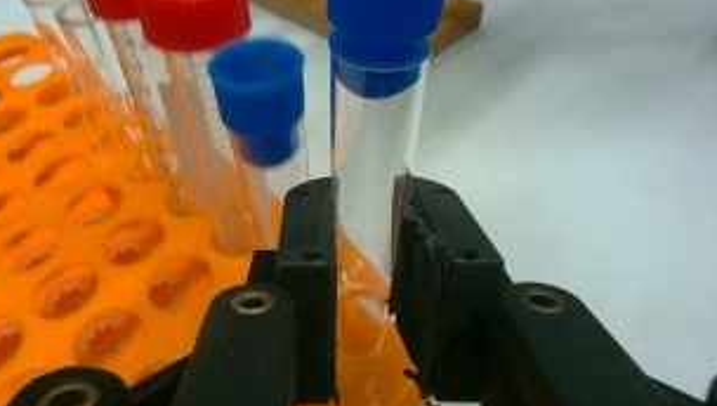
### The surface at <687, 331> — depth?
0.177 meters

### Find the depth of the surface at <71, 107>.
0.188 meters

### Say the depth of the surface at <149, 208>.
0.152 meters

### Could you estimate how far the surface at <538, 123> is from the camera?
0.250 meters

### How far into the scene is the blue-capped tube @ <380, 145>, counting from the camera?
0.072 meters

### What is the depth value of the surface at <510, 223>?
0.210 meters

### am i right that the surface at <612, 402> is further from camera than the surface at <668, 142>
no

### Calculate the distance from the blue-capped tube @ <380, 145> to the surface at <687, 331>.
0.158 meters

